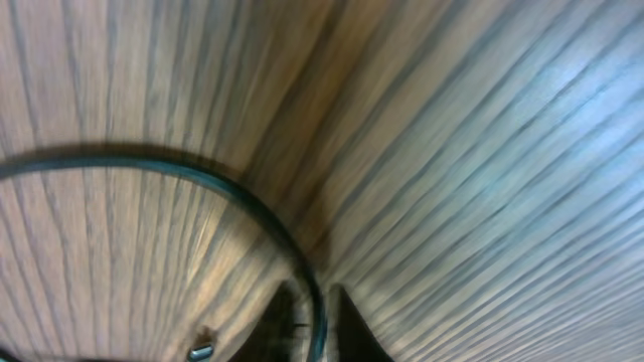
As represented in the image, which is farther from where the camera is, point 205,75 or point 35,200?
point 35,200

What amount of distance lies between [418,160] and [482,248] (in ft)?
0.11

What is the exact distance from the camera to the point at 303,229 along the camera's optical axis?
9.5cm

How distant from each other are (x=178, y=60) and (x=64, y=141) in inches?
1.80

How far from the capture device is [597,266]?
0.09m

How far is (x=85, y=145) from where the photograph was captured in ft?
0.29

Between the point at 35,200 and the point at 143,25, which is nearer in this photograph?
the point at 143,25

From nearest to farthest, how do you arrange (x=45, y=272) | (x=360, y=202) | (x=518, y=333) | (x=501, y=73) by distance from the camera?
(x=501, y=73)
(x=360, y=202)
(x=518, y=333)
(x=45, y=272)

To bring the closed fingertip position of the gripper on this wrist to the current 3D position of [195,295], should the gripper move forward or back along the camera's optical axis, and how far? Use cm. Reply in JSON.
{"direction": "forward", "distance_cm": 2.8}

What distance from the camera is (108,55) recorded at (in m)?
0.07

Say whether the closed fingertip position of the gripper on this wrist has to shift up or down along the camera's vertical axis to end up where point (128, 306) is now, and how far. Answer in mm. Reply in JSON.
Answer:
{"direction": "down", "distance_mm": 19}

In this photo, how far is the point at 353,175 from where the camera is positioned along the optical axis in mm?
81

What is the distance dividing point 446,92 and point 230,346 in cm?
13.6

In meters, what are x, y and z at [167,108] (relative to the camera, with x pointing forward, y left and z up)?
(0.078, 0.036, 0.017)

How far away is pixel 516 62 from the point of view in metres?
0.06

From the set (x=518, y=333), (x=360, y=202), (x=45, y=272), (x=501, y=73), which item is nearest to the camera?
(x=501, y=73)

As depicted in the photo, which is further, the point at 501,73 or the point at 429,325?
the point at 429,325

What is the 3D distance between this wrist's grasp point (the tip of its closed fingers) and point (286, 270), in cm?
1.7

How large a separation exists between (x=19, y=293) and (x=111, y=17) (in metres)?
0.14

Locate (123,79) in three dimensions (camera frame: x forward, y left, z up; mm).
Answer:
(75, 45, 23)

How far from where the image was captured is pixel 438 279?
9.9 cm

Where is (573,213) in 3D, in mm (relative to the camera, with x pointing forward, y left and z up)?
(78, -61, -8)

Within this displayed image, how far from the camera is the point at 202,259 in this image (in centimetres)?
11.0

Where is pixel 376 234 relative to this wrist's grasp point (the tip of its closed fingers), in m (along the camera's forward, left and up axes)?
(-0.003, -0.016, 0.019)

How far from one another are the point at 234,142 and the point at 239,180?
0.01m

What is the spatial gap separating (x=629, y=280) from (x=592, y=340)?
30 millimetres

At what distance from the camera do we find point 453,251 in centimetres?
9.1
